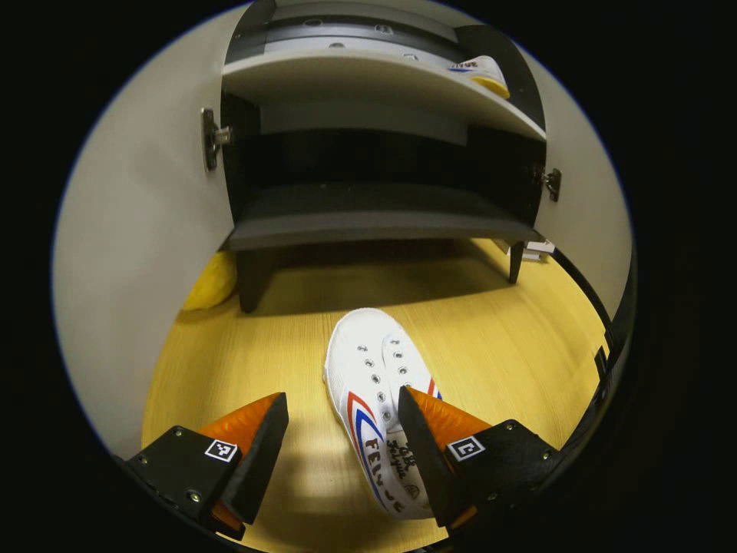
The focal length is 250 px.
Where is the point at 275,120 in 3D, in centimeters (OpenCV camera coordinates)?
(-14.6, -29.7, 30.7)

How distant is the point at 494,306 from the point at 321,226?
0.286 meters

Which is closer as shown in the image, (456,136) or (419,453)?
(419,453)

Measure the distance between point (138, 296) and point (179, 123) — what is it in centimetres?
12.2

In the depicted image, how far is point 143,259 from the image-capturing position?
0.080 m

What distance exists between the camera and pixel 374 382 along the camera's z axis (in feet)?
0.566

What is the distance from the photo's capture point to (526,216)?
0.333 m

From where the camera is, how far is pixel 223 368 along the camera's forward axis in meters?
0.223

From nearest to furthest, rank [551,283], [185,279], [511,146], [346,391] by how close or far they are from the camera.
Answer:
[185,279]
[346,391]
[511,146]
[551,283]

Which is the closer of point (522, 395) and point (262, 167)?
point (522, 395)

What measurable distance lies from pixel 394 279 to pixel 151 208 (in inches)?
13.15

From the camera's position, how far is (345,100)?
30.4 centimetres

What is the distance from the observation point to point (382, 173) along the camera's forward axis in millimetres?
431

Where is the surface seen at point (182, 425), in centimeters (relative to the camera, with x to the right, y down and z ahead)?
(-18.7, 17.7, 14.9)

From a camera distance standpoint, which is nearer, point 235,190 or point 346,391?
point 346,391

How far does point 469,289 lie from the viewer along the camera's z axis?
1.212ft

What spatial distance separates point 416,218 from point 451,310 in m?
0.156

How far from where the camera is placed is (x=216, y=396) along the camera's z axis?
19.1 cm

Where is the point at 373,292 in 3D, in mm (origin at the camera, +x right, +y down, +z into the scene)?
(7, 25, 348)

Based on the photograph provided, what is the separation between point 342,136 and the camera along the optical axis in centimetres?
36.0

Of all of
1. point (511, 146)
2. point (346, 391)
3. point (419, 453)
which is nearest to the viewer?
point (419, 453)

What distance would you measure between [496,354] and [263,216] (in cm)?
32.9

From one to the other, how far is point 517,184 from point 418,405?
1.361 ft
